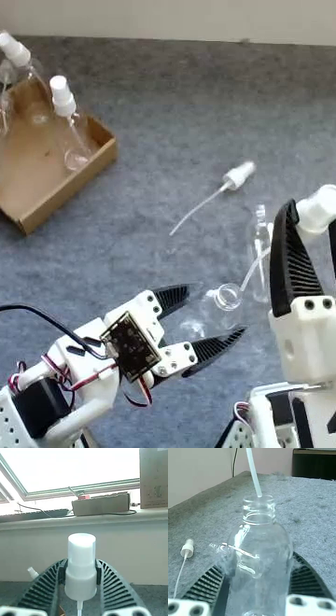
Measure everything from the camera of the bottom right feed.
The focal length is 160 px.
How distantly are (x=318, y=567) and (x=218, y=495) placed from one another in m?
0.396

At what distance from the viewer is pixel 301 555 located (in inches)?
11.30

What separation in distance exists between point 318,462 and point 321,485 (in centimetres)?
64.9

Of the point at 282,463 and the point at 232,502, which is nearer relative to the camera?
the point at 232,502

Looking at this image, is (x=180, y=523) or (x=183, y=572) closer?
(x=183, y=572)

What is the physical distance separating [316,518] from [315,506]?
0.200ft

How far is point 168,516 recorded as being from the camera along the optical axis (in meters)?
0.441

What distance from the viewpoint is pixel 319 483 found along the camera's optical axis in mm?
541

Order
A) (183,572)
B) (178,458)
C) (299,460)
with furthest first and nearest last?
1. (299,460)
2. (178,458)
3. (183,572)

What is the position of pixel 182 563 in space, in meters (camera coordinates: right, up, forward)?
(-0.131, -0.059, 0.292)

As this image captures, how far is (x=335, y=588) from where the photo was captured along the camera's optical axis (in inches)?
9.14

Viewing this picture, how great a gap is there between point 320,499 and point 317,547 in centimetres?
20.3

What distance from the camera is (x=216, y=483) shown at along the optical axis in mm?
619

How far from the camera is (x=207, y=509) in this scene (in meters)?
0.462

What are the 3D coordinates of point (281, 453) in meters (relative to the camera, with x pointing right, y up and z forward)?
(0.178, 0.476, 0.974)

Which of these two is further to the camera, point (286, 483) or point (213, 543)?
point (286, 483)

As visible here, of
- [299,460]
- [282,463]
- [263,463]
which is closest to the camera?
[263,463]

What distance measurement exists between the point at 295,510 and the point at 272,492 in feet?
0.435

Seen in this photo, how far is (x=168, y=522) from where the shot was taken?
16.39 inches

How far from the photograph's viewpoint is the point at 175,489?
0.488 metres

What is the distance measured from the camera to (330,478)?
1.073m

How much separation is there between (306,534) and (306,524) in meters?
0.037

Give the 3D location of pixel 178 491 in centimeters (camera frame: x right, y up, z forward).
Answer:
(-23.7, 12.9, 49.9)
